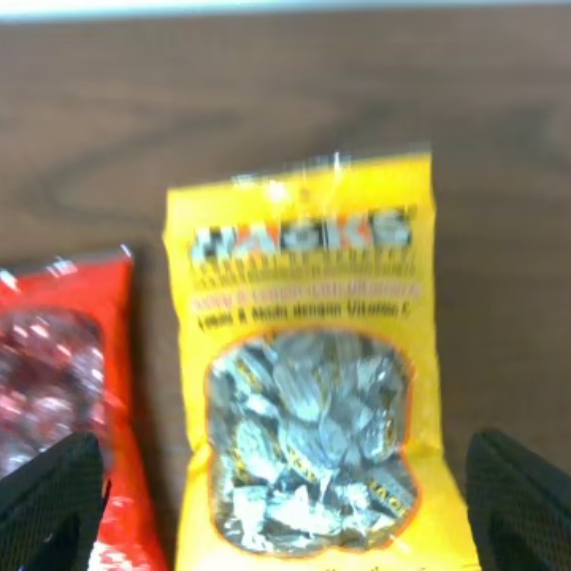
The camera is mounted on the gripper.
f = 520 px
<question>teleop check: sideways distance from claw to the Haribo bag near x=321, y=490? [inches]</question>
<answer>Right 0.6in.</answer>
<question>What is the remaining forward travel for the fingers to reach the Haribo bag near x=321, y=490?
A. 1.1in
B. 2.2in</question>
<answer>B.</answer>
